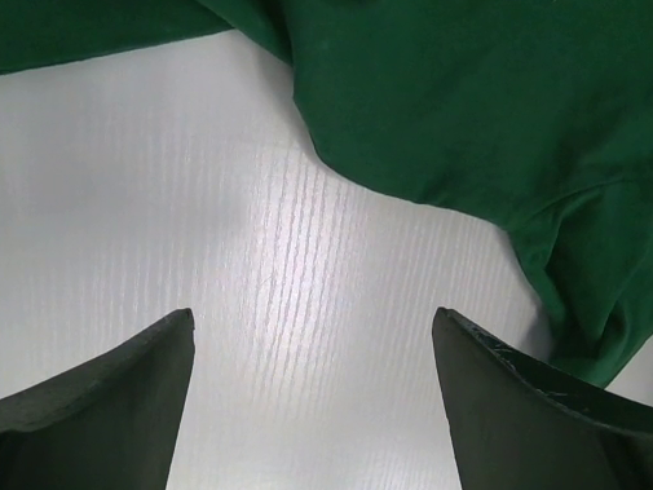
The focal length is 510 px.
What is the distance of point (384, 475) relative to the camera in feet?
0.894

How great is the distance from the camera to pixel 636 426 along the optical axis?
6.5 cm

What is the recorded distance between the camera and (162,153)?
18.8 cm

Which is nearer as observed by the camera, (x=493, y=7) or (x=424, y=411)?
(x=493, y=7)

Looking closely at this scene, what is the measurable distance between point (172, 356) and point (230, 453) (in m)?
0.127

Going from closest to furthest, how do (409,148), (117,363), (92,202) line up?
(117,363), (92,202), (409,148)

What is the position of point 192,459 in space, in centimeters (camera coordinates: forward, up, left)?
(22.2, -9.9, 6.2)

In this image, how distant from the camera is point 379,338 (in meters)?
0.249

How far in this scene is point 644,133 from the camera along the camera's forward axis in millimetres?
284

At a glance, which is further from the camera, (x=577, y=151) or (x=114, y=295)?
(x=577, y=151)

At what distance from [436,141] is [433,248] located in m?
0.053

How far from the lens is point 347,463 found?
0.259 meters

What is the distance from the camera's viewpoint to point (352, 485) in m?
0.264

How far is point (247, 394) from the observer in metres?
0.227

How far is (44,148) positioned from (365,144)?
0.124m

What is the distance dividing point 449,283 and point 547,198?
2.69 inches

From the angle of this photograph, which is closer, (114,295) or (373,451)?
(114,295)

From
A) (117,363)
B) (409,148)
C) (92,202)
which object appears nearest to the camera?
(117,363)

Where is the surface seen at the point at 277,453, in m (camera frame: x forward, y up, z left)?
(0.240, -0.103, 0.024)

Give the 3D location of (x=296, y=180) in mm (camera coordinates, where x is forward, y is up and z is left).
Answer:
(213, 28, 13)

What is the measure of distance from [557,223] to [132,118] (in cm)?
21.3

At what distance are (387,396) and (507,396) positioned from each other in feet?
0.583

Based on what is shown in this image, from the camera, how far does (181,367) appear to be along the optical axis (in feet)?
0.433
